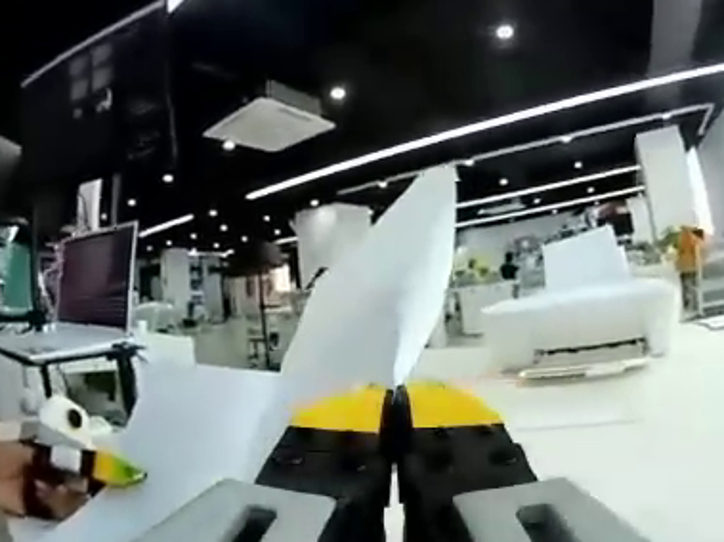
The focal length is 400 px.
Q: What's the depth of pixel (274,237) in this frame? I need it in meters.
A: Looks like 5.53 meters.
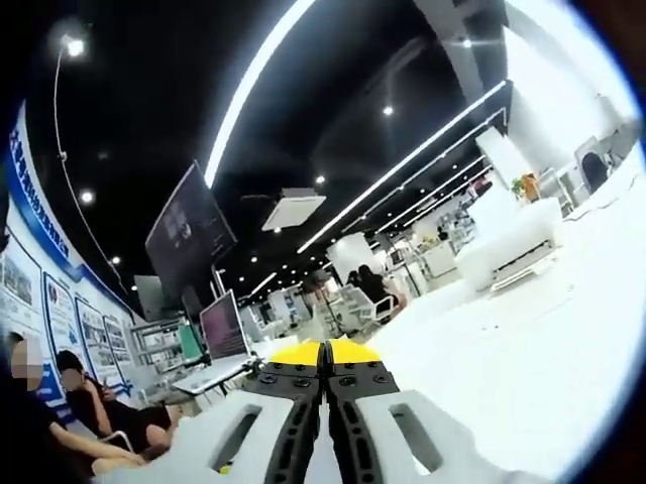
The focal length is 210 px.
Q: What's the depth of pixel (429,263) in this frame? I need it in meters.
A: Looks like 5.05 meters.
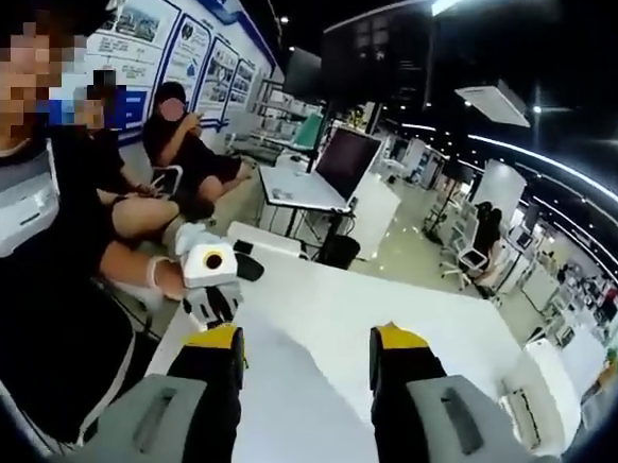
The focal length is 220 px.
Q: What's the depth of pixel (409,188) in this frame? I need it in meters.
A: Looks like 5.04 meters.
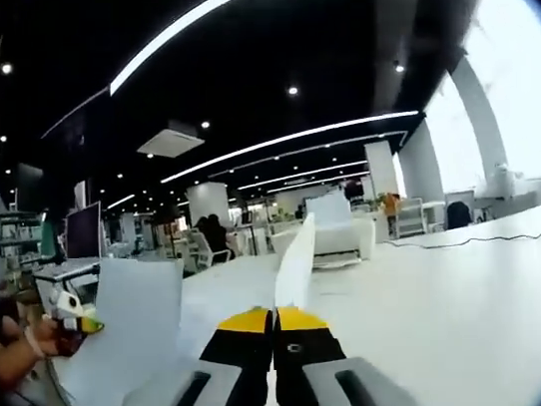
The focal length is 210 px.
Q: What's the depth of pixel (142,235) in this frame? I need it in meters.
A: Looks like 4.49 meters.
